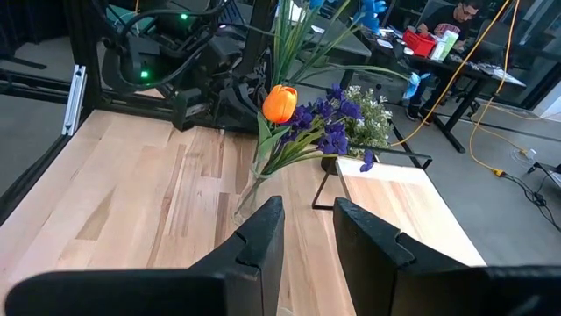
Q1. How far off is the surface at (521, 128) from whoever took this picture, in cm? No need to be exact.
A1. Depth: 398 cm.

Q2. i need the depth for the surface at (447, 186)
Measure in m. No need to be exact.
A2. Roughly 2.39 m.

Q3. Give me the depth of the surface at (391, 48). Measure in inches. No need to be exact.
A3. Its depth is about 86 in.

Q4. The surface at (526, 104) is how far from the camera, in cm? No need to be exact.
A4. Close to 453 cm.

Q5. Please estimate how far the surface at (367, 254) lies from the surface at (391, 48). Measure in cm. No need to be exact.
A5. That's roughly 242 cm.

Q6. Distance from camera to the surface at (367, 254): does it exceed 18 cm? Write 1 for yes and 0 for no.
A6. 0

